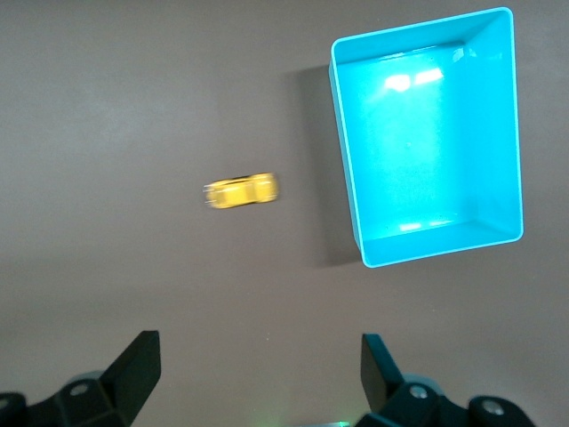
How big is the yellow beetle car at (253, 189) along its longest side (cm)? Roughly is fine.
around 12 cm
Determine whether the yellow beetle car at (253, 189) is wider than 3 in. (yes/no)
no
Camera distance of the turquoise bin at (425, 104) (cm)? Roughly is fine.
57 cm or so.
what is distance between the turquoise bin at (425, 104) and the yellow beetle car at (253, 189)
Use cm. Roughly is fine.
Just about 32 cm.
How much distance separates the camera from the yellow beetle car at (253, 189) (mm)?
I'd estimate 572 mm.
